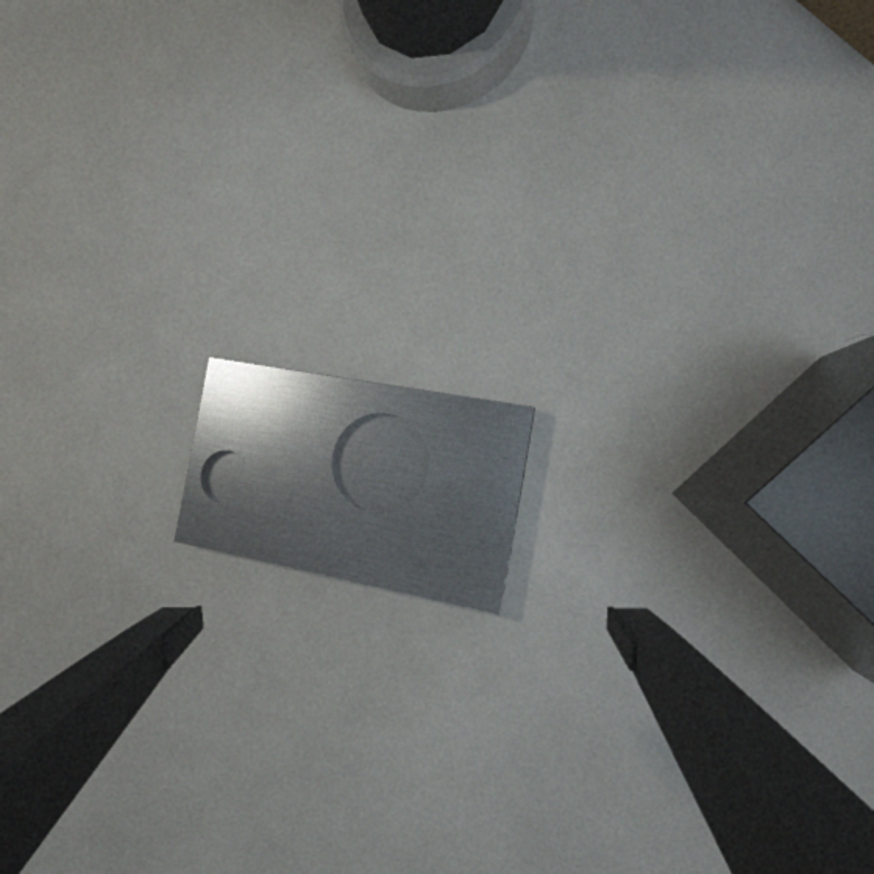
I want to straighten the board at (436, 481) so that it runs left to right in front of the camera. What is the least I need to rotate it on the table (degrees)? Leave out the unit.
10
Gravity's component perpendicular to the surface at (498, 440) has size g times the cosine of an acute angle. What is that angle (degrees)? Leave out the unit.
0
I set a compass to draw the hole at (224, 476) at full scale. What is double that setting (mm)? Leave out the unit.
25
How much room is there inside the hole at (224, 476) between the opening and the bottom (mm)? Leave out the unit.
4
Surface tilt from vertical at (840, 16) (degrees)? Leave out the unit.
0
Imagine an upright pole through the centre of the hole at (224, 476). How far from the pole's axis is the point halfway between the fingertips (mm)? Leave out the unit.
116
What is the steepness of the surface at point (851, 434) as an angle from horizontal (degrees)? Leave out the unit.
0
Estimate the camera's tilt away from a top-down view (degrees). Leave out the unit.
11
